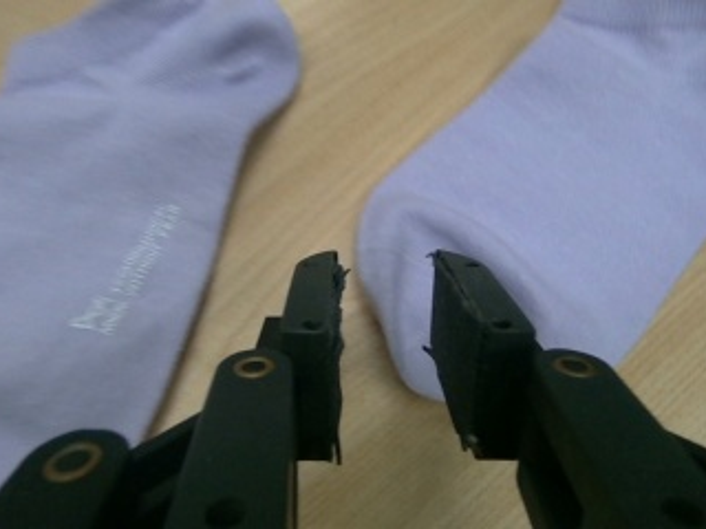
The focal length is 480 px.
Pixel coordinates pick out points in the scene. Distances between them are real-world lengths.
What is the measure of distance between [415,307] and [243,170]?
0.238ft

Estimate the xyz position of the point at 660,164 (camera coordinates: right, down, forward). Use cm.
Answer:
(10.0, -3.3, 15.8)

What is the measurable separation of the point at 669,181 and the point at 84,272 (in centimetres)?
18.0

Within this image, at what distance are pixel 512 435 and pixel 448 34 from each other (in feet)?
0.49

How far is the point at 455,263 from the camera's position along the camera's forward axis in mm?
89

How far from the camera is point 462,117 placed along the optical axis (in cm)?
16.0

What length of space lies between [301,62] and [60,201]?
90 millimetres

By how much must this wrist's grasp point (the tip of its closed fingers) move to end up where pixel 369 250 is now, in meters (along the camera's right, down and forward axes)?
(-0.002, -0.011, 0.005)

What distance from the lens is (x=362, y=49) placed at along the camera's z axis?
0.555 ft

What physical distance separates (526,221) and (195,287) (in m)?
0.10

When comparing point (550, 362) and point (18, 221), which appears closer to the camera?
point (550, 362)

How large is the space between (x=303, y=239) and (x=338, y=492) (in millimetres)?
70

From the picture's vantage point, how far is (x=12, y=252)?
0.13 meters

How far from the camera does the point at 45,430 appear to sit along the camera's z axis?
114 mm

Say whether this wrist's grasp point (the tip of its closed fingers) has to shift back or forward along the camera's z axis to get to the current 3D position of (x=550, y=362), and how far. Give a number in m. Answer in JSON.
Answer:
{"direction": "back", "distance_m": 0.044}

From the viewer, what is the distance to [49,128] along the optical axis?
14.1cm

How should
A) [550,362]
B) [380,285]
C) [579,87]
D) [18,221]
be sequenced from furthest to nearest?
1. [579,87]
2. [18,221]
3. [380,285]
4. [550,362]

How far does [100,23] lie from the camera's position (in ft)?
0.50

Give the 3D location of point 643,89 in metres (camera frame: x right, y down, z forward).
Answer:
(0.099, -0.060, 0.166)

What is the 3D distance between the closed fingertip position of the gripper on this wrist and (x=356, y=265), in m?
0.03

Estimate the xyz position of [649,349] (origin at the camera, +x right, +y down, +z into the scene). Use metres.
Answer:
(0.083, 0.024, 0.137)

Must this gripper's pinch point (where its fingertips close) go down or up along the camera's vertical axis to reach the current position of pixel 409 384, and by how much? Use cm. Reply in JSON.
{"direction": "down", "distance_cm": 2.2}

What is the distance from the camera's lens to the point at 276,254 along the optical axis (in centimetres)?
14.0

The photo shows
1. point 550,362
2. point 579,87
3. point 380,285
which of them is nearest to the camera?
point 550,362

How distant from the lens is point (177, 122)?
0.478 feet

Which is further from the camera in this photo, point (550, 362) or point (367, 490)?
point (367, 490)

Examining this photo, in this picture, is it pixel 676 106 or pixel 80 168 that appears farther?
pixel 676 106
